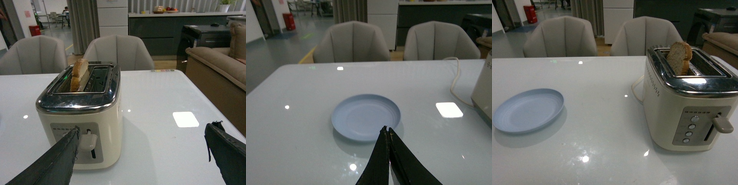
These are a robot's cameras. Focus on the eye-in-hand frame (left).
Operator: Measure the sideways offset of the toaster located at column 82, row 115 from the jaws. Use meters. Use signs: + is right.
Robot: -0.075
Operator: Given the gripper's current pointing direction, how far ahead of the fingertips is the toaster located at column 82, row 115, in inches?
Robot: 4.8
